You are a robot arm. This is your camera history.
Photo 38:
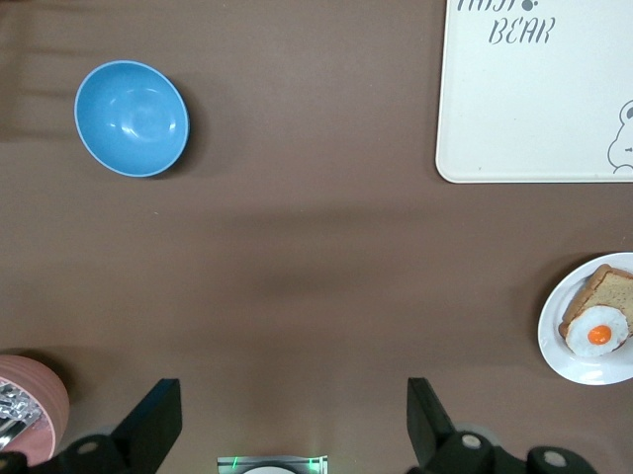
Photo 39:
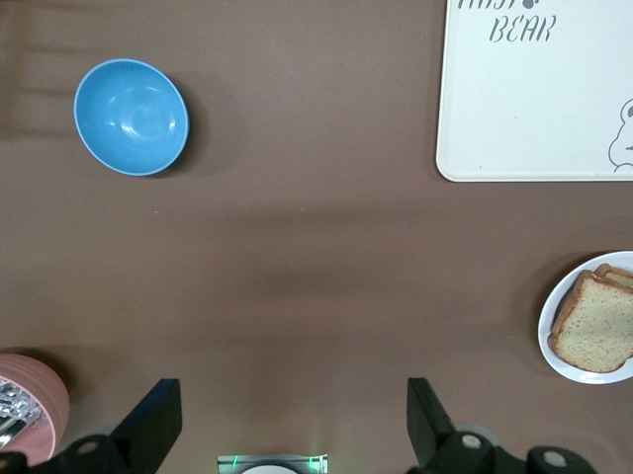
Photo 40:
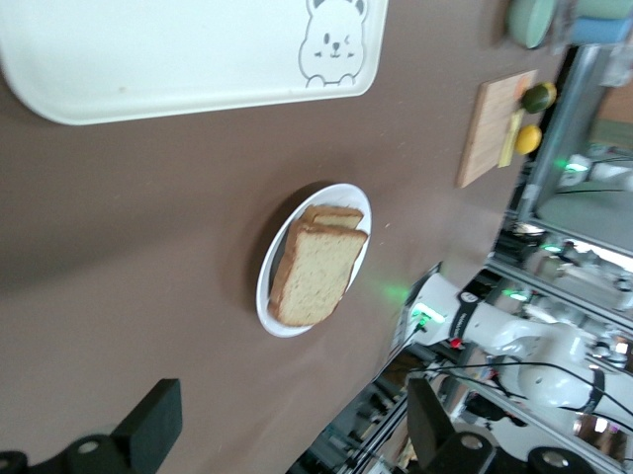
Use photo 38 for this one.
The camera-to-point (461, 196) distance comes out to 54.3 centimeters.
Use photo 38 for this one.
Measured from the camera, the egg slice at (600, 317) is 56.2 centimeters away.
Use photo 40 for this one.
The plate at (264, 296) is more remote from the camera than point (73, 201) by 19.2 centimeters.
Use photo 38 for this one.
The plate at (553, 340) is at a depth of 59.0 centimeters.
